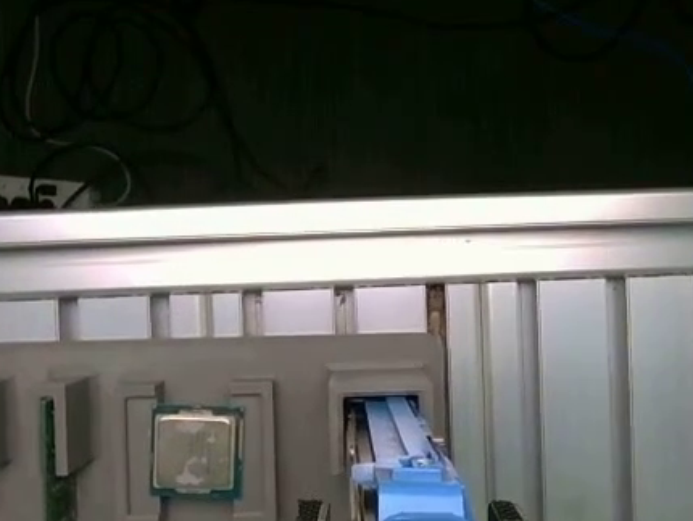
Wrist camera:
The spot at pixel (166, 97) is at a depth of 1.120 metres.
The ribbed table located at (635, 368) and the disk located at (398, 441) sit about 0.150 metres from each other.
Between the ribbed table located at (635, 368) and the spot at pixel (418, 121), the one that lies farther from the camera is the spot at pixel (418, 121).
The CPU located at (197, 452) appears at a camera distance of 0.255 metres.
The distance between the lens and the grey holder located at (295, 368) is 0.267 metres.
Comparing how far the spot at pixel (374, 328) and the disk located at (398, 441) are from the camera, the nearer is the disk located at (398, 441).
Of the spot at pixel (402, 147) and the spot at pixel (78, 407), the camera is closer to the spot at pixel (78, 407).
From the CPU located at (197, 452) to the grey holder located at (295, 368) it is 0.051 metres.
